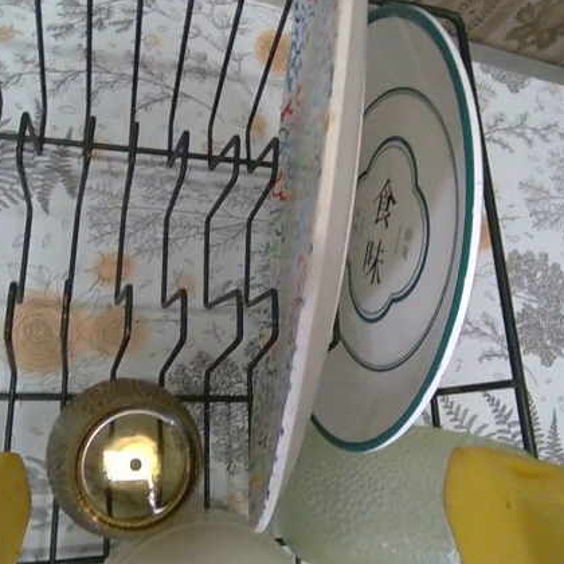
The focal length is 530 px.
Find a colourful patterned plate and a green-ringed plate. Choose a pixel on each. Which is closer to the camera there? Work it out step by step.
Colourful patterned plate: at (314, 222), depth: about 9.9 cm
Green-ringed plate: at (395, 235), depth: about 23.8 cm
Compare the depths: 9.9 < 23.8
Answer: colourful patterned plate
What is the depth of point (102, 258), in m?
0.320
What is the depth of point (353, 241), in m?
0.279
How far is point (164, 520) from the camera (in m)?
0.192
